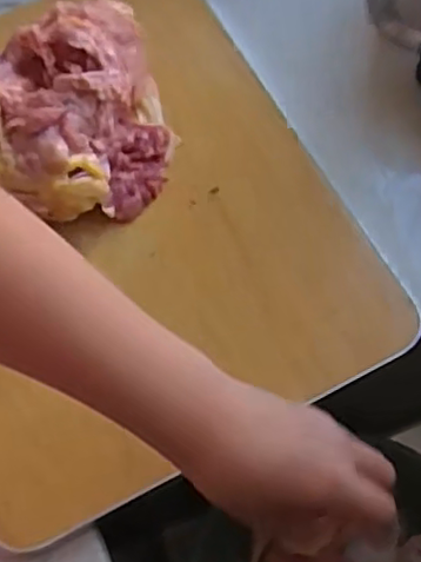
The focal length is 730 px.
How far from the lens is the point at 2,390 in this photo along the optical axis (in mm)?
474

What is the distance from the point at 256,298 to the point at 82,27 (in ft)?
0.67

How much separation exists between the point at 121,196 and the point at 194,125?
8.1 centimetres

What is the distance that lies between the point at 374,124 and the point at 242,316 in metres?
0.19

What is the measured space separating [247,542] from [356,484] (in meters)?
0.29

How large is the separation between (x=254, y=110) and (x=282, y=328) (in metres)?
0.18

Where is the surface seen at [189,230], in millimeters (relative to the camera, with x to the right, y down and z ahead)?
(-13, -34, 515)

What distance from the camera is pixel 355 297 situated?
1.578 feet

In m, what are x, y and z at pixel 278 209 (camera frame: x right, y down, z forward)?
(0.049, -0.050, 0.520)

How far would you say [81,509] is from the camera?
43.9 cm

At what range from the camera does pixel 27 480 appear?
456 millimetres

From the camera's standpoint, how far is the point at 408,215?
0.52 m

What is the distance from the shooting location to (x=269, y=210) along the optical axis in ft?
1.71

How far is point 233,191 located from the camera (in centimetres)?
52.6

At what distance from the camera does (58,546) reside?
430 millimetres

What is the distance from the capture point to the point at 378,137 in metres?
0.55

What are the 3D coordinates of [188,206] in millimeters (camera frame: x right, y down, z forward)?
(-14, -51, 522)
